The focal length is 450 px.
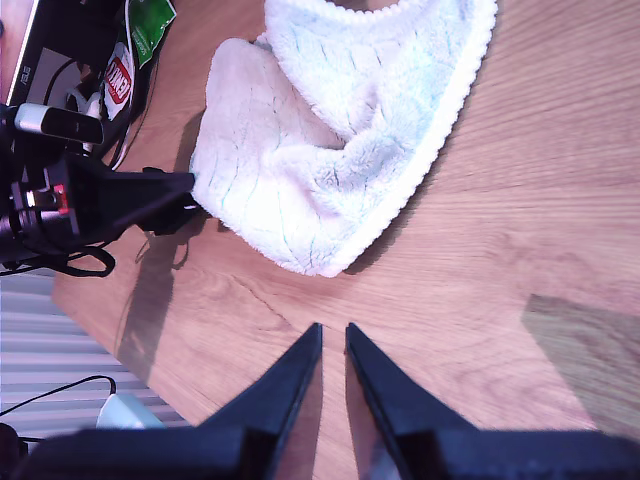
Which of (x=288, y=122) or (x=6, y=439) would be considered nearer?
(x=288, y=122)

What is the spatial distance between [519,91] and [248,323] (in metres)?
0.219

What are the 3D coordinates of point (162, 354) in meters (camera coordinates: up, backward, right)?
(-0.104, -0.422, -0.153)

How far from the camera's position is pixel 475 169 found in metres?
0.190

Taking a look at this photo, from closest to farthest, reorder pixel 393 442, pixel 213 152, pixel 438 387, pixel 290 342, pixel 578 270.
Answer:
1. pixel 393 442
2. pixel 578 270
3. pixel 438 387
4. pixel 290 342
5. pixel 213 152

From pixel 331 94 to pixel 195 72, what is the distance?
0.970 ft

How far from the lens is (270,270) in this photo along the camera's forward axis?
0.302 meters

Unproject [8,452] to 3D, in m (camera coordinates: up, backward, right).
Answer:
(-0.195, -0.417, -0.295)

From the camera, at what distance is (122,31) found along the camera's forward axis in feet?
2.159

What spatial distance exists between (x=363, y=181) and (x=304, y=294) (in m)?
0.089

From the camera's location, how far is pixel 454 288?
18.8 centimetres

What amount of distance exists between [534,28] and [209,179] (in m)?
0.213

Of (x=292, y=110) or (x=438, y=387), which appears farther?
(x=292, y=110)

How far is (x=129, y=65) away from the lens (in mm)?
631

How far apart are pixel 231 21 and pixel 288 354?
0.407 m

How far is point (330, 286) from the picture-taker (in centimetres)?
25.0

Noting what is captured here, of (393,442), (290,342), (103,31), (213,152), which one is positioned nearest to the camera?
(393,442)

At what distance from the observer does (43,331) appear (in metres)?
0.931

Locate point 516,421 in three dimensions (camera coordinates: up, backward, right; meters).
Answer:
(-0.062, -0.158, 0.066)

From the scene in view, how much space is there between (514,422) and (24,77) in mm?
750

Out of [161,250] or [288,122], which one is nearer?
[288,122]

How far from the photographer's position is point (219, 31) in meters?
0.449

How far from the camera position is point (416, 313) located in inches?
7.89
